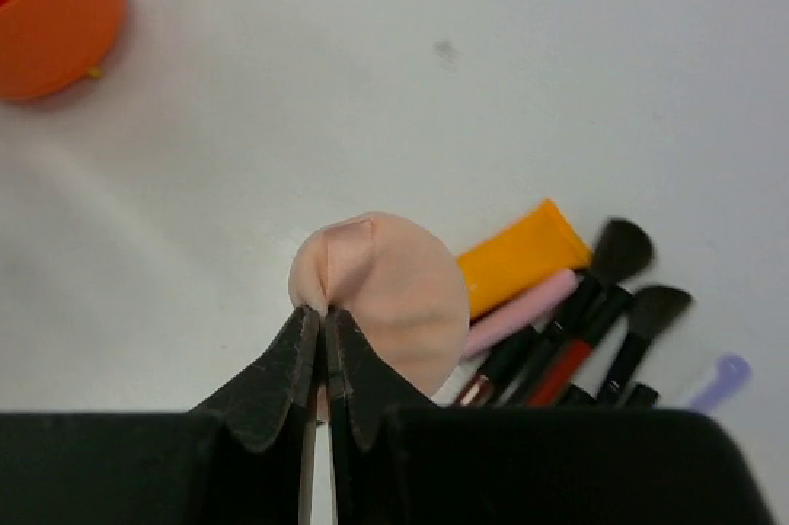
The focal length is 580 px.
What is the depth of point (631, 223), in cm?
31.5
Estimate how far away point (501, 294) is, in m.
0.314
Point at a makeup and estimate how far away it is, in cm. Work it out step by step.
Location: (661, 306)
Opposite edges: (604, 378), (670, 288)
Span in the image = sqrt((670 - 604)**2 + (378 - 288)**2) = 112 px
Actual span ~ 6.1 cm
Distance = focal length * actual span / span in the image = 580 * 6.1 / 112 = 31.6 cm
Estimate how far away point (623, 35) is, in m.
0.375
